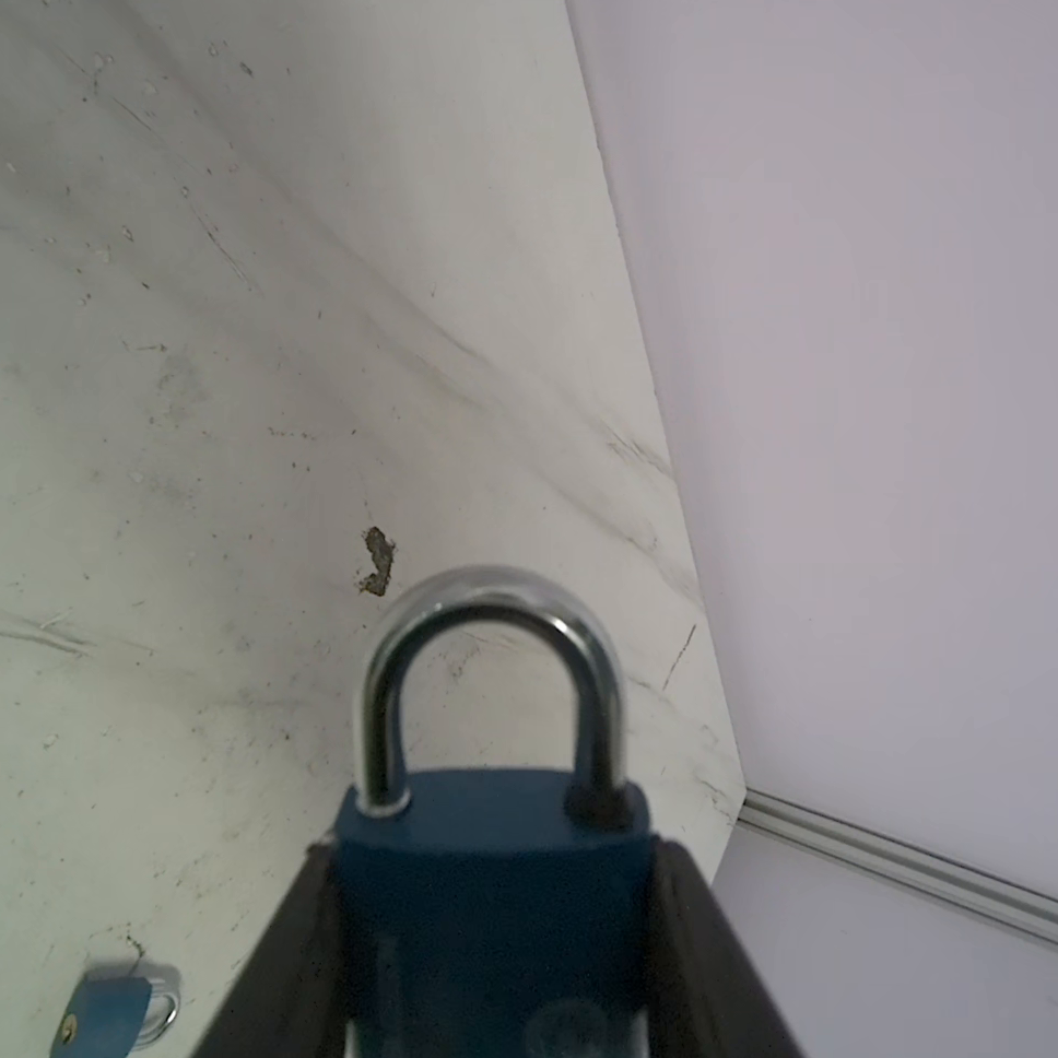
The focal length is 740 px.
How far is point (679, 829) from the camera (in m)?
0.675
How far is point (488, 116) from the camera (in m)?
0.382
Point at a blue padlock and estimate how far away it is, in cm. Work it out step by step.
Position in the image: (493, 863)
Endpoints: (336, 836), (650, 836)
Size in the image = 650 − 336 = 314 px
Real size ≈ 3.7 cm
Distance = focal length × real size ÷ size in the image = 740 × 3.7 ÷ 314 = 8.7 cm
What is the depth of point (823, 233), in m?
0.448
